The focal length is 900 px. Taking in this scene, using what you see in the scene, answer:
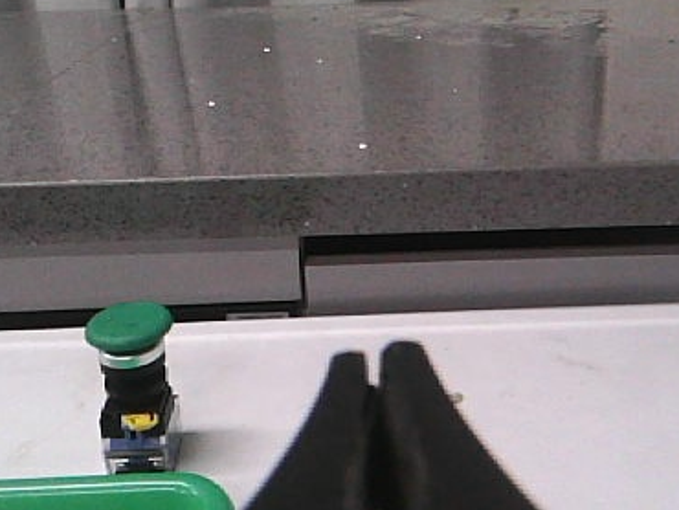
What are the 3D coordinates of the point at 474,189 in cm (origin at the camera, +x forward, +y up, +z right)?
(53.0, 3.8, 8.0)

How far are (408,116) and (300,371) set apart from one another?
0.687 feet

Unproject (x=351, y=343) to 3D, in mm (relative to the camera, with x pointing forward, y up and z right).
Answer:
(544, -52, 7)

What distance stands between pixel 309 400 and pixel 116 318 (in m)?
0.120

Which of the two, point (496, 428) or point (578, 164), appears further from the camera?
point (578, 164)

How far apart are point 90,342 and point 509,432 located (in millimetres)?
207

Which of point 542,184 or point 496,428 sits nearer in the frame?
point 496,428

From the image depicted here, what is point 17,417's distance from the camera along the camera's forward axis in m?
0.493

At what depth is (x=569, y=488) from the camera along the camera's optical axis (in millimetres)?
421

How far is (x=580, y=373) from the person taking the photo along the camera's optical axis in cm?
50.5

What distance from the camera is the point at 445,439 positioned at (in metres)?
0.090

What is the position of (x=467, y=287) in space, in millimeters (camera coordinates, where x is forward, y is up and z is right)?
(572, -20, 80)

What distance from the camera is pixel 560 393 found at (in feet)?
1.600

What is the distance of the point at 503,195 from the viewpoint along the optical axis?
531mm

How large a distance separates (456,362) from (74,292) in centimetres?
24.0

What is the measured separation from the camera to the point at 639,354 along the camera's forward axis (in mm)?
520

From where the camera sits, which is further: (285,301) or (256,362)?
(285,301)

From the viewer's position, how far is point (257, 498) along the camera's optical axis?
8.2 centimetres

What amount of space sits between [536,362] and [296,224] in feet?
0.526

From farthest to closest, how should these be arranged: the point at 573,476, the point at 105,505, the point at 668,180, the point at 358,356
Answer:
the point at 668,180, the point at 573,476, the point at 105,505, the point at 358,356

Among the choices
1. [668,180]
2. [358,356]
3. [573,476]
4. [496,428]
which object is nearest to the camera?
[358,356]

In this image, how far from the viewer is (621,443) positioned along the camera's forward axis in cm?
44.9

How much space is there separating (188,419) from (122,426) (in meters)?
0.064
